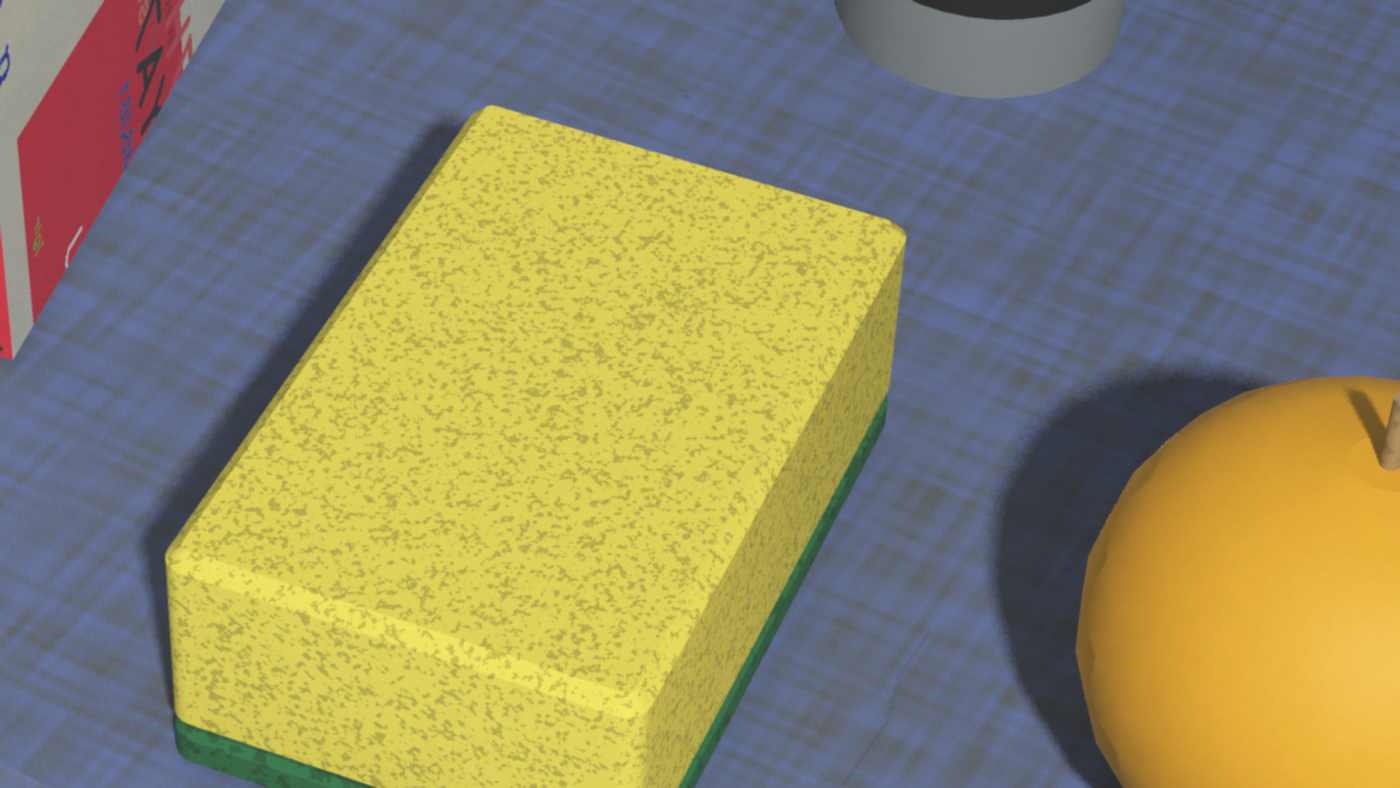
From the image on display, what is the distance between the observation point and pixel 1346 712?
44.4 centimetres

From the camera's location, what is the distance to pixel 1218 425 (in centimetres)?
46.7

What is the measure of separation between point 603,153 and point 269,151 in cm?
7.3

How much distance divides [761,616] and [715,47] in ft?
0.425

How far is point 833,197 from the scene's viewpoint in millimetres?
576

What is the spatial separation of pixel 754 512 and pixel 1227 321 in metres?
0.109

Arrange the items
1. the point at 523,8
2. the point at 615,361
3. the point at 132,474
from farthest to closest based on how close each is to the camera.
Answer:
the point at 523,8
the point at 132,474
the point at 615,361

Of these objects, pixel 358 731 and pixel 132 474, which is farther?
pixel 132 474

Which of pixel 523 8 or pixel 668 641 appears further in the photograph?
pixel 523 8

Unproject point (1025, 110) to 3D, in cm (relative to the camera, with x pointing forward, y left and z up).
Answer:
(59.3, -4.9, 4.3)

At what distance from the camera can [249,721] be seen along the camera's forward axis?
480 mm

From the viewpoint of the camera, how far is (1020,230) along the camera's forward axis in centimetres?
57.3

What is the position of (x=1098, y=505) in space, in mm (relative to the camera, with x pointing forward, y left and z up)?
(532, -54, -15)

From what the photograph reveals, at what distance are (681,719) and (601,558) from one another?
0.86 inches

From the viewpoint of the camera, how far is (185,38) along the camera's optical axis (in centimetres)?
58.6

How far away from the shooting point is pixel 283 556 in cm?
46.7

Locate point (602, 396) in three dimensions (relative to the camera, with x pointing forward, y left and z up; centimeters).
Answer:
(49.0, 1.2, 0.0)

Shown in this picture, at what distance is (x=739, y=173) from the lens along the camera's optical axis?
0.579 m

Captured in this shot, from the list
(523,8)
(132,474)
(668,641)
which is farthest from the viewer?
(523,8)

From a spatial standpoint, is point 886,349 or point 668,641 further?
point 886,349

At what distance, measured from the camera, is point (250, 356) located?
0.545 meters

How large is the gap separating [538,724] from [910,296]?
0.124 meters

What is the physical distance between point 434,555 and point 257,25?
0.507 ft
